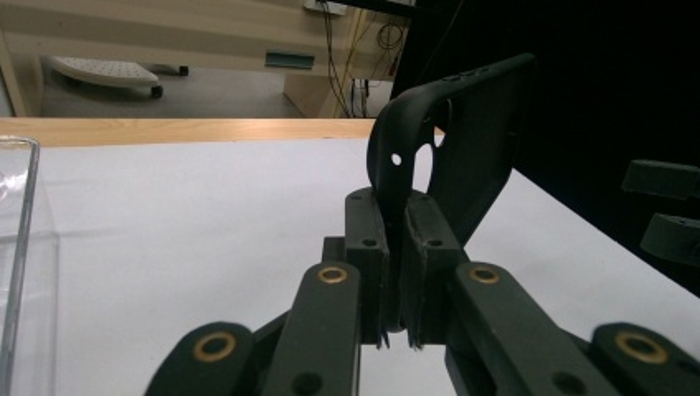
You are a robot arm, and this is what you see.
Input: In terms of depth, which comes first from the camera: pixel (66, 238) or pixel (558, 309)?
Output: Looks like pixel (66, 238).
Input: In terms of depth, which comes first from the camera: pixel (608, 241) or pixel (423, 61)?
Output: Looks like pixel (608, 241).
Input: In terms of depth, which comes first from the camera: pixel (274, 296) or pixel (294, 180)?
Output: Looks like pixel (274, 296).
Input: What's the range from the camera to pixel (58, 35) in m?
Output: About 1.074 meters from the camera.
Input: Could you work out the distance between pixel (608, 241) and pixel (66, 238) in m?
Output: About 0.554 meters.
